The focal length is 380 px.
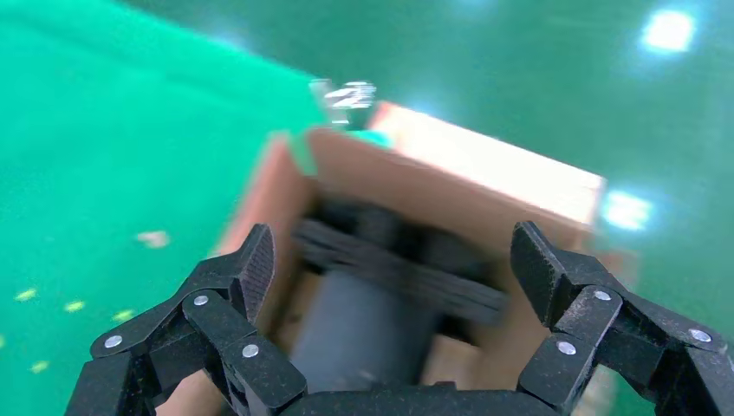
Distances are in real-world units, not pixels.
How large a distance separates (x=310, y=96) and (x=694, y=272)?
0.544 m

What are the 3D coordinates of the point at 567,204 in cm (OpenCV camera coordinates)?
(25.5, -0.5, 47.8)

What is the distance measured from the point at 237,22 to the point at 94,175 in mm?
279

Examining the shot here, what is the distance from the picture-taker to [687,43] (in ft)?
1.684

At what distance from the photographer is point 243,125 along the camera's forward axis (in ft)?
1.640

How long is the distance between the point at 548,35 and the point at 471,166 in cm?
22.0

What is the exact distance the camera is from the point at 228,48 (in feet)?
1.686

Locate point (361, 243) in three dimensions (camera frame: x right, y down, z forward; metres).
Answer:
(-0.005, 0.038, 0.405)

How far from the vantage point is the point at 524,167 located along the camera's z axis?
48.3cm

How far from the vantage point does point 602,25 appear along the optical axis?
51.8 centimetres

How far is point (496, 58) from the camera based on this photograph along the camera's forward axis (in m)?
0.511

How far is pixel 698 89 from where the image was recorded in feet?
1.652

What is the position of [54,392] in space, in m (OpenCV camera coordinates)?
(-0.382, 0.225, 0.457)

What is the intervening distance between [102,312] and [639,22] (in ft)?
2.651

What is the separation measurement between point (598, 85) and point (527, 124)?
0.114 m

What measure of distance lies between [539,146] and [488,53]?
14.5 centimetres

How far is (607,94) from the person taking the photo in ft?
1.651

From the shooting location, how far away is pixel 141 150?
496mm
